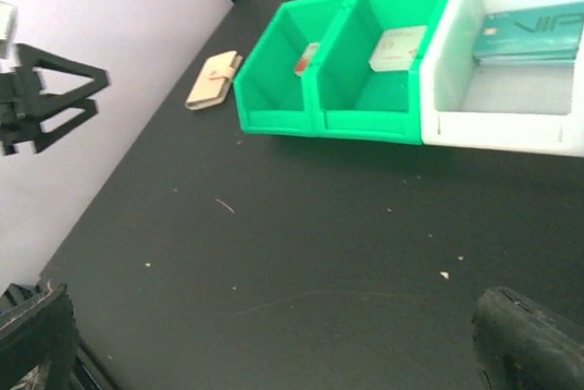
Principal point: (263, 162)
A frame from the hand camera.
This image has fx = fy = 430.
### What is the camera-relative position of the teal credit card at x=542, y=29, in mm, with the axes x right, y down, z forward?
(258, -122, 389)

